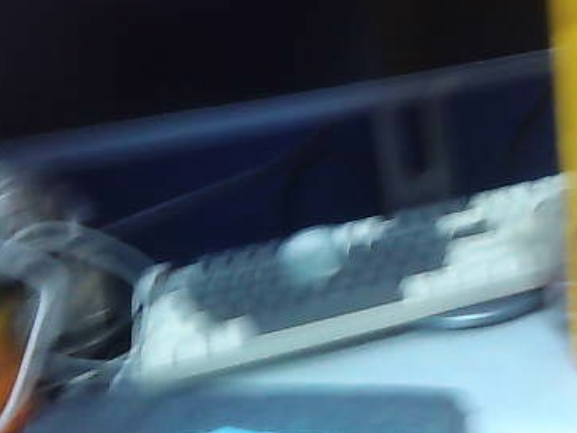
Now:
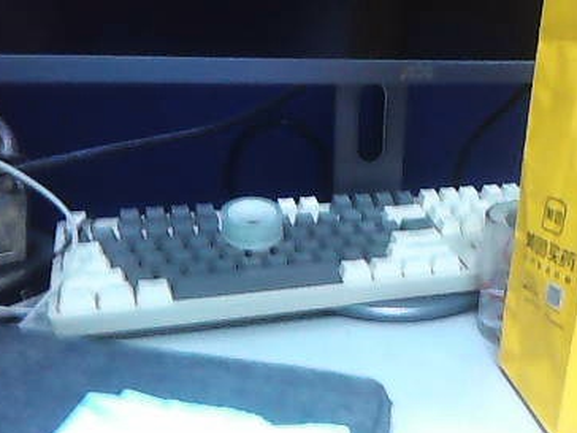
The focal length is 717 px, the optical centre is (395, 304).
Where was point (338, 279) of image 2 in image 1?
[401, 296]
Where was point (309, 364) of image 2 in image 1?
[383, 384]
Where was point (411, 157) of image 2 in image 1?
[457, 165]
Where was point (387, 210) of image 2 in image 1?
[438, 221]
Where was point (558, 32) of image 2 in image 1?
[568, 19]
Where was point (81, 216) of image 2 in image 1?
[154, 275]
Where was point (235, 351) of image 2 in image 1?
[312, 379]
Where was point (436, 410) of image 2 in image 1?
[513, 414]
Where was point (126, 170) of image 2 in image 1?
[189, 225]
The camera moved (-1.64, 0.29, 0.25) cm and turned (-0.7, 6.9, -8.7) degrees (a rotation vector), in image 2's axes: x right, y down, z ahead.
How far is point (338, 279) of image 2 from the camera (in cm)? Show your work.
In image 1: (401, 296)
Lens distortion: small
With the camera's turn undone = (401, 296) rotated by (0.7, -6.9, 8.7) degrees = (316, 282)
Disparity in x = 316 − 338 = -22 px
Pixels from centre = 316 − 395 = -79 px
Depth = (focal length × move right − pixels from centre × move ahead) / disparity = (717 × (-1.64) − (-79) × 0.25) / (-22) = (-1175.88 − (-19.75)) / (-22) = -1156.13 / (-22) = 52.6 cm
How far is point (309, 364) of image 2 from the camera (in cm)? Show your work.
In image 1: (383, 384)
Lens distortion: small
With the camera's turn undone = (383, 384) rotated by (0.7, -6.9, 8.7) degrees = (285, 367)
Disparity in x = 285 − 309 = -24 px
Pixels from centre = 285 − 395 = -110 px
Depth = (focal length × move right − pixels from centre × move ahead) / disparity = (717 × (-1.64) − (-110) × 0.25) / (-24) = (-1175.88 − (-27.5)) / (-24) = -1148.38 / (-24) = 47.8 cm
